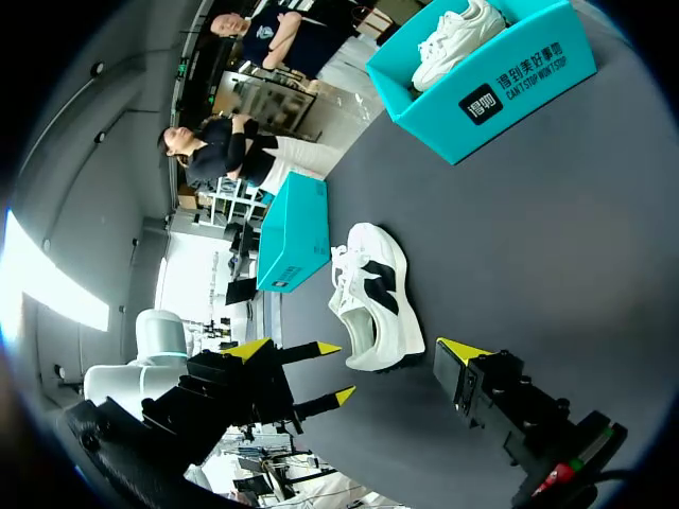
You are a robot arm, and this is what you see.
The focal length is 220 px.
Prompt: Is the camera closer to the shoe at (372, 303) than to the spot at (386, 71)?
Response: Yes

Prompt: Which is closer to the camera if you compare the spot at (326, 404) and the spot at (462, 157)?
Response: spot at (326, 404)

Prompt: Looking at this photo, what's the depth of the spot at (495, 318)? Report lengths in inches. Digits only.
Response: 9.6

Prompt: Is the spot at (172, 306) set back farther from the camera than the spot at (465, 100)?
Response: Yes

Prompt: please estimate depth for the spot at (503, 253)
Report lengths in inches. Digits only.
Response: 9.8

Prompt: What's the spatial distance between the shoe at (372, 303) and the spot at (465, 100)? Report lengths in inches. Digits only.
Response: 12.7

